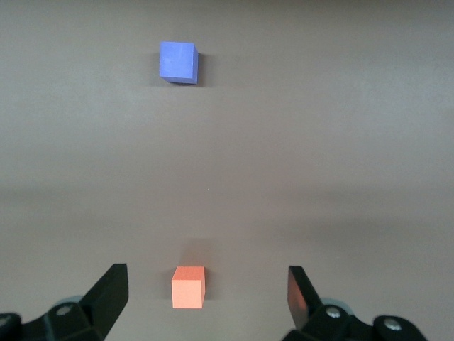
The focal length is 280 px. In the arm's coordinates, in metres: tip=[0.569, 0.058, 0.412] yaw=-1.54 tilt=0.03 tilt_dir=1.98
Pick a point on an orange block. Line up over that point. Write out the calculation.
Orange block: pixel (188, 280)
Going straight down, the gripper lands at: (227, 174)
Error right in the picture ≈ -0.080 m
Error up in the picture ≈ -0.210 m
Picture right, in the arm's axes = (cos(yaw), sin(yaw)) = (cos(-1.54), sin(-1.54)) = (0.031, -1.000)
Picture up, in the arm's axes = (-sin(yaw), cos(yaw)) = (1.000, 0.031)
Move = error right · picture right + error up · picture up = -0.080 · (0.031, -1.000) + (-0.210) · (1.000, 0.031) = (-0.212, 0.073) m
Goal = tip + move = (0.569, 0.058) + (-0.212, 0.073) = (0.357, 0.131) m
Length of the move = √((-0.212)² + 0.073²) = 0.224 m
Lined up before the move (within 0.02 m)? 0.224 ≥ 0.02, so no
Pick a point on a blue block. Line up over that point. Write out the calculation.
Blue block: pixel (179, 57)
Going straight down, the gripper lands at: (227, 174)
Error right in the picture ≈ -0.082 m
Error up in the picture ≈ 0.219 m
Picture right, in the arm's axes = (cos(yaw), sin(yaw)) = (cos(-1.54), sin(-1.54)) = (0.031, -1.000)
Picture up, in the arm's axes = (-sin(yaw), cos(yaw)) = (1.000, 0.031)
Move = error right · picture right + error up · picture up = -0.082 · (0.031, -1.000) + 0.219 · (1.000, 0.031) = (0.216, 0.089) m
Goal = tip + move = (0.569, 0.058) + (0.216, 0.089) = (0.785, 0.147) m
Length of the move = √(0.216² + 0.089²) = 0.234 m
Lined up before the move (within 0.02 m)? 0.234 ≥ 0.02, so no
